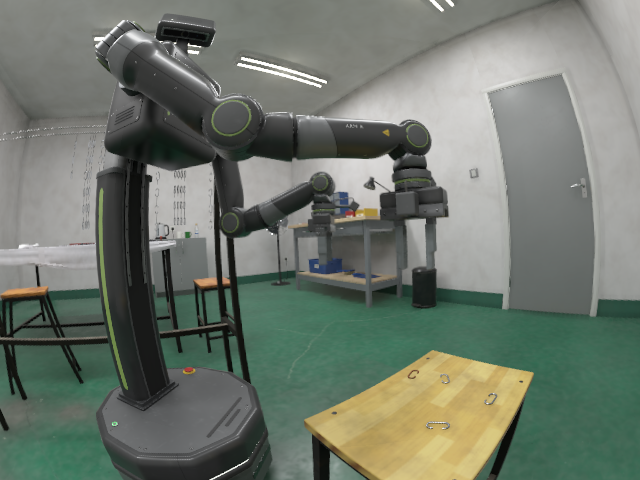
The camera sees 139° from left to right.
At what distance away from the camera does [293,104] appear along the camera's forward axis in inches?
146.19

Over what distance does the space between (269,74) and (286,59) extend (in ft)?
1.231

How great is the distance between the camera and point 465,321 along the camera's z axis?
179.5 cm

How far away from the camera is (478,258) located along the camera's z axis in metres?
2.137

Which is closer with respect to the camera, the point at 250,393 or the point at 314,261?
the point at 250,393

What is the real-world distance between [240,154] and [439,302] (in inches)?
101.24

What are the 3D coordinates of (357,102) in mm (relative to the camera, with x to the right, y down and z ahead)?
(521, -1910, 3304)

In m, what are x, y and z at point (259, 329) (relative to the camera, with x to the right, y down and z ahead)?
(-0.486, 0.720, 2.002)

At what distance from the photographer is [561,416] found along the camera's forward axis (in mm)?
526

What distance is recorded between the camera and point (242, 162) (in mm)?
4277

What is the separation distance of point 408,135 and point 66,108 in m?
4.627

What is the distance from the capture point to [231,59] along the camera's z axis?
2.408 metres

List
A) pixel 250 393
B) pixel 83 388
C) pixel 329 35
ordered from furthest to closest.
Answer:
1. pixel 329 35
2. pixel 83 388
3. pixel 250 393

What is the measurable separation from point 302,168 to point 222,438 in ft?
14.442

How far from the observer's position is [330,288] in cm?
363.4

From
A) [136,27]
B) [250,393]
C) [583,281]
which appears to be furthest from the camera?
[583,281]

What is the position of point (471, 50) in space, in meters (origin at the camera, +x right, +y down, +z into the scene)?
(1.538, -1.923, 1.878)

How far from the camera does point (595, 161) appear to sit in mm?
1163

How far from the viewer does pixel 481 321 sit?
1729mm

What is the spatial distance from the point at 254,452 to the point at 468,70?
10.322ft

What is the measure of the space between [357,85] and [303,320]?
121.29 inches

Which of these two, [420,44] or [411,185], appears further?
[420,44]

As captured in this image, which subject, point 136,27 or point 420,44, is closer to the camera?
point 136,27
